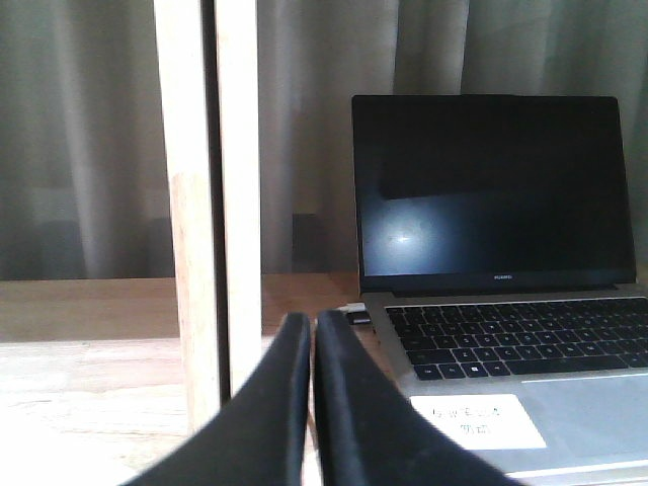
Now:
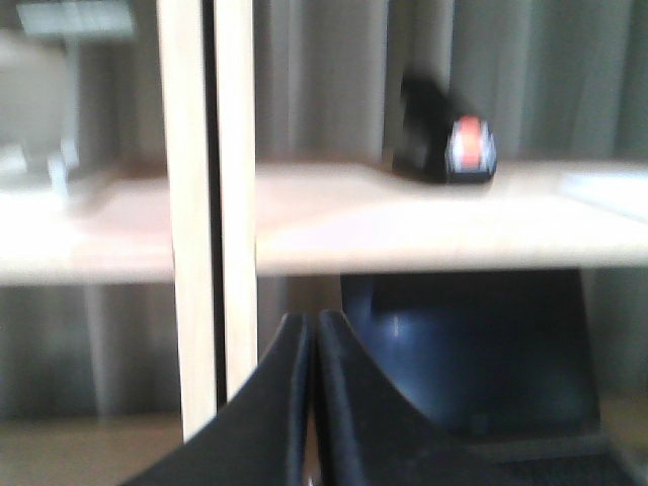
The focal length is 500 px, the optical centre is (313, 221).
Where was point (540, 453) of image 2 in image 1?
[573, 296]
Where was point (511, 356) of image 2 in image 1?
[539, 209]
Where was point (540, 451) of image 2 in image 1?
[573, 295]
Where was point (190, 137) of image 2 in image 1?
out of view
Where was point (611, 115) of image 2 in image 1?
out of view
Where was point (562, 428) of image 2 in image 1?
[596, 277]
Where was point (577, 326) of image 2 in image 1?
[611, 177]
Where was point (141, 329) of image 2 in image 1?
[132, 200]
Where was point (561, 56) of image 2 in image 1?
out of view
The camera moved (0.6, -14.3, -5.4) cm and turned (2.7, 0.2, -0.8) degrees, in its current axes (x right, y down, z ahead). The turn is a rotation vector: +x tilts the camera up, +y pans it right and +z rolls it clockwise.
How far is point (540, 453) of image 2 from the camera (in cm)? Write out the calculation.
Match in image 1: (573, 296)
Lens distortion: small
Corrected for the turn = (573, 296) rotated by (-2.7, -0.2, 0.8) degrees = (572, 324)
Disparity in y = 324 − 453 = -129 px
Pixels from centre = 324 − 221 = 103 px
Depth = (focal length × move down − pixels from centre × move ahead) / disparity = (500 × (-14.3) − 103 × (-5.4)) / (-129) = (-7150 − (-556.2)) / (-129) = -6593.8 / (-129) = 51.1 cm
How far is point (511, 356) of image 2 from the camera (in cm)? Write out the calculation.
Match in image 1: (539, 209)
Lens distortion: small
Corrected for the turn = (539, 209) rotated by (-2.7, -0.2, 0.8) degrees = (537, 236)
Disparity in y = 236 − 356 = -120 px
Pixels from centre = 236 − 221 = 15 px
Depth = (focal length × move down − pixels from centre × move ahead) / disparity = (500 × (-14.3) − 15 × (-5.4)) / (-120) = (-7150 − (-81)) / (-120) = -7069 / (-120) = 58.9 cm
